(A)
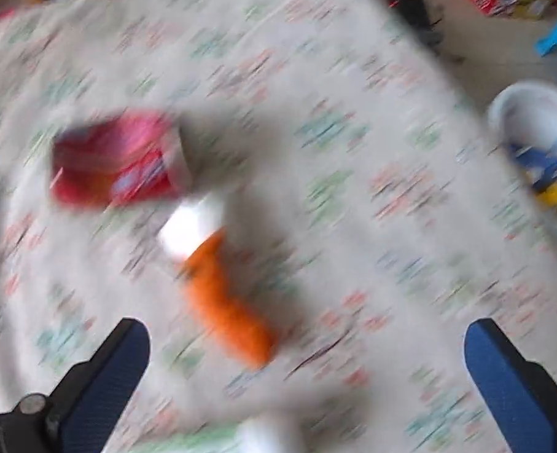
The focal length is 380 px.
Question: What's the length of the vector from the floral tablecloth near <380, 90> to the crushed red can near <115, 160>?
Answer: Around 197 millimetres.

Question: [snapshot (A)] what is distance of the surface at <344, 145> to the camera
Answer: That's 247 millimetres.

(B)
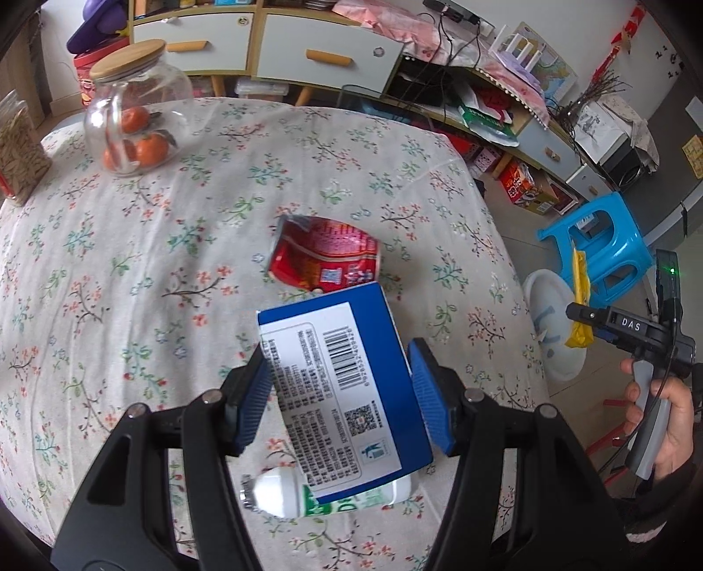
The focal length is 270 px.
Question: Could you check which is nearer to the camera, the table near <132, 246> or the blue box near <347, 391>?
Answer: the blue box

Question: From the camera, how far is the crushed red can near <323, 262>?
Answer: That's 201 millimetres.

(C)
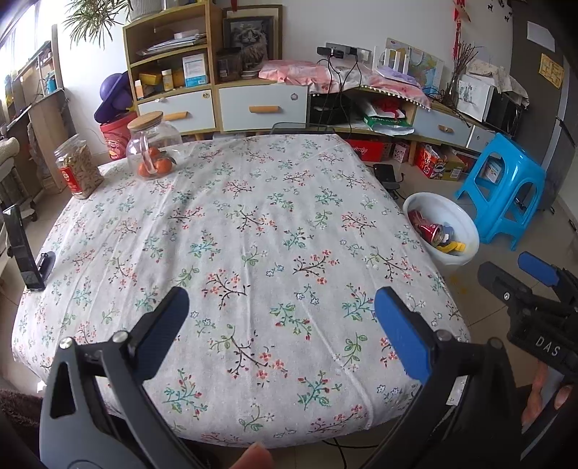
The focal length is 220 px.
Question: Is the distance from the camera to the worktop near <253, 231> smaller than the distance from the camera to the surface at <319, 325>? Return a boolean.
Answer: false

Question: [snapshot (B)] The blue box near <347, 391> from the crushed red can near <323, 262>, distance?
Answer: About 116 millimetres.

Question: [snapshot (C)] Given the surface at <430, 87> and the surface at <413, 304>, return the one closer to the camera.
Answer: The closer one is the surface at <413, 304>.

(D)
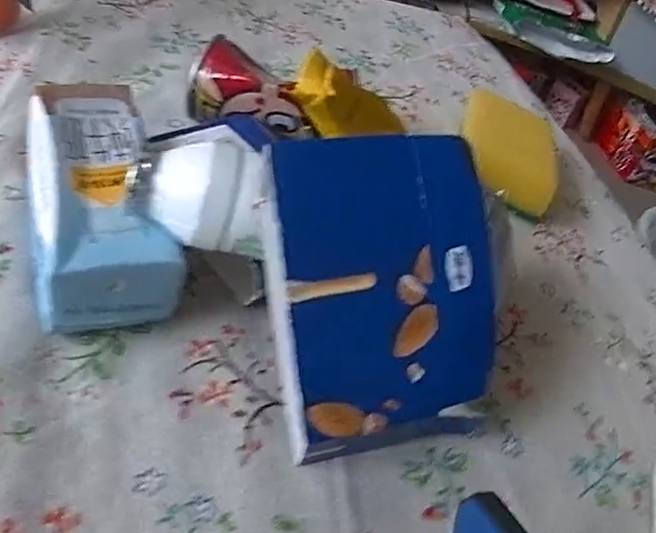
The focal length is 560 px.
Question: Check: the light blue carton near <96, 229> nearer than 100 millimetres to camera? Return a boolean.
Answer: false

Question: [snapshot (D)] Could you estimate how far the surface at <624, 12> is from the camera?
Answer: I'd estimate 928 millimetres.

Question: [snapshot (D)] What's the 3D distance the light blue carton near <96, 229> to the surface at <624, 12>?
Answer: Roughly 1145 millimetres.

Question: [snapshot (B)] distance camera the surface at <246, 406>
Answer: That's 76 millimetres.

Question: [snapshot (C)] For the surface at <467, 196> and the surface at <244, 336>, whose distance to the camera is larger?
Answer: The surface at <467, 196>, it's more distant.

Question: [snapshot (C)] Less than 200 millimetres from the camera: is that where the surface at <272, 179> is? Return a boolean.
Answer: false

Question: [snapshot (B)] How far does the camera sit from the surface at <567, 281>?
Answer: 749 millimetres or so.

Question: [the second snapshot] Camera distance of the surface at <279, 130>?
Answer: Depth: 294 millimetres.

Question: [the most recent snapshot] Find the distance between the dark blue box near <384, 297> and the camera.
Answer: 167 millimetres, roughly.

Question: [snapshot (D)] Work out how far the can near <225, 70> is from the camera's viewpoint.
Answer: Roughly 260 millimetres from the viewpoint.

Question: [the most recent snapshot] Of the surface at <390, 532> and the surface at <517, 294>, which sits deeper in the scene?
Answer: It's the surface at <517, 294>.

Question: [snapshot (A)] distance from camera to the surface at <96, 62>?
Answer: I'd estimate 271 millimetres.

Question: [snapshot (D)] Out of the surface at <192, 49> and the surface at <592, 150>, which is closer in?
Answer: The surface at <192, 49> is nearer.

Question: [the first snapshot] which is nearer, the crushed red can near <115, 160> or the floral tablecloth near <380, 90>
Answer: That would be the crushed red can.

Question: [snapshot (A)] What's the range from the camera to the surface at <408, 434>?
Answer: About 173 millimetres.

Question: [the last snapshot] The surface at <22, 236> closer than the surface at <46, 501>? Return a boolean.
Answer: false

